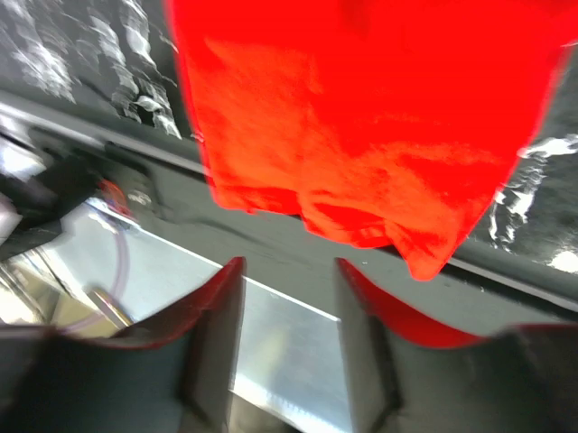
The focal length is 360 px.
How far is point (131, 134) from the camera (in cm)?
34.5
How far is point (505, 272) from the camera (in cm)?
25.0
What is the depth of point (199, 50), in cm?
23.4
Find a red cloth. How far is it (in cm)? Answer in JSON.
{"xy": [374, 119], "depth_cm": 21.2}
